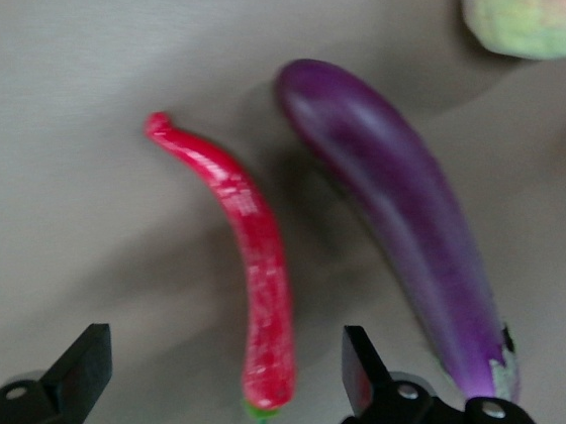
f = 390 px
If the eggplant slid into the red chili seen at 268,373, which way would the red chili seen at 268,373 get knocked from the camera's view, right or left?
left
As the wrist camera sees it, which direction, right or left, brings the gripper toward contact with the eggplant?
right
